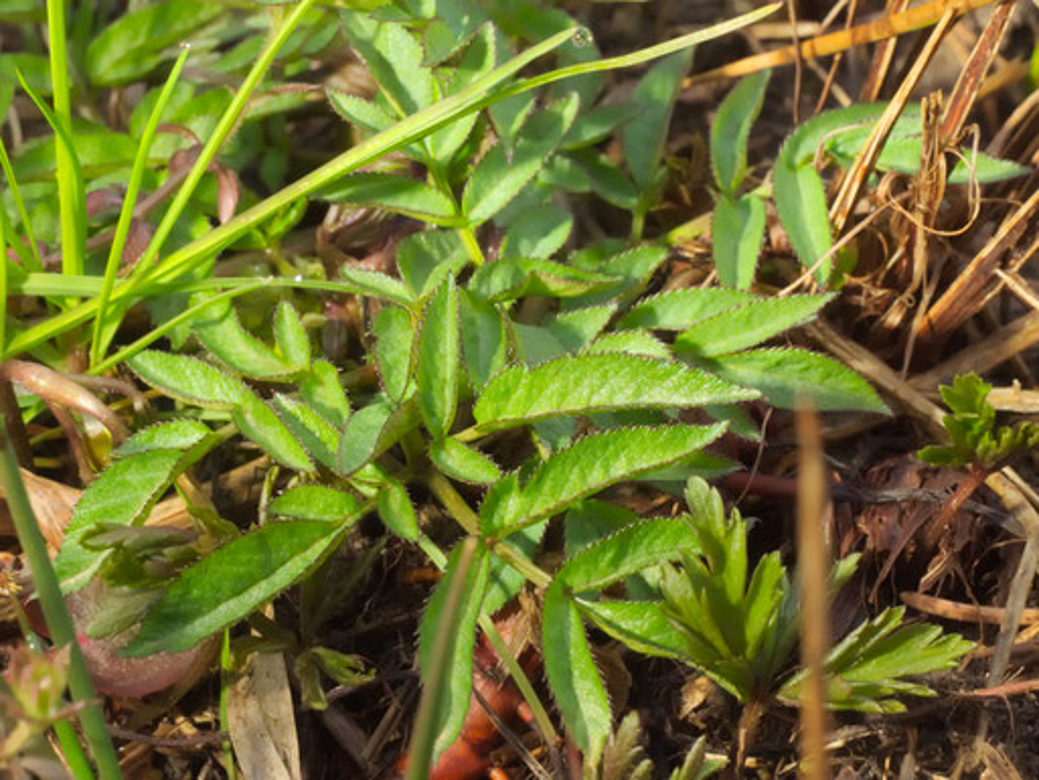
the green leaflet located at (596, 390) tip-to-tip length (millimetres): 38
the green stem located at (474, 529) z-depth (millimetres): 270
the green leaflet located at (596, 390) → the green stem located at (474, 529) length (millimetres): 30
